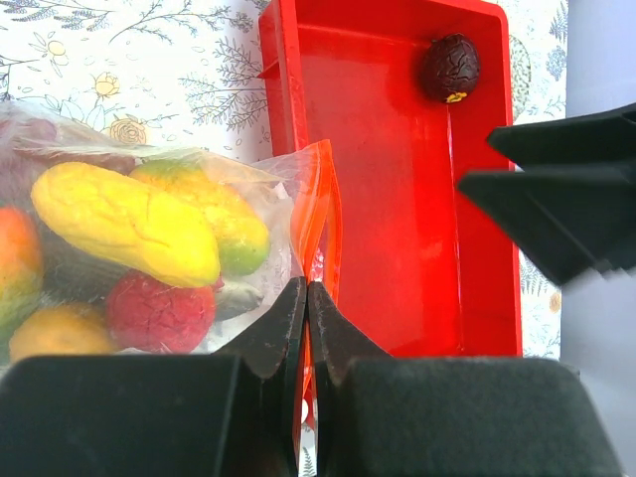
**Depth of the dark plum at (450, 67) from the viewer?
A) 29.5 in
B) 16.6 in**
B)

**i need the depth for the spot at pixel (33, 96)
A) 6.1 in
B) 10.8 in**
B)

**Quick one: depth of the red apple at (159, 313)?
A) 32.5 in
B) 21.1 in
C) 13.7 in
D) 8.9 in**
D)

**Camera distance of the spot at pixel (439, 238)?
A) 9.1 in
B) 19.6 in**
B)

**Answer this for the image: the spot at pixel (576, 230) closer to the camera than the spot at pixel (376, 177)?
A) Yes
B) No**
A)

